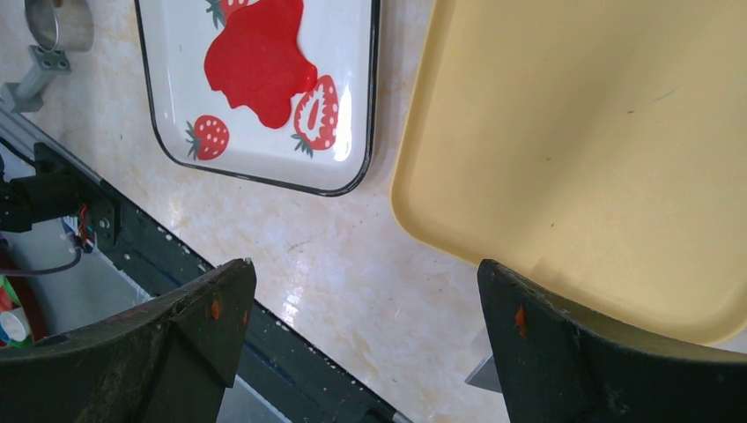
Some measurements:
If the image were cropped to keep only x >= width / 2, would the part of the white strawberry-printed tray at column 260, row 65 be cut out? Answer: Yes.
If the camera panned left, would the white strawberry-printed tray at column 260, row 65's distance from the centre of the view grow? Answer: No.
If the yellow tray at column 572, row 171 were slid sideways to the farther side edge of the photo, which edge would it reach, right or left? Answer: Left.
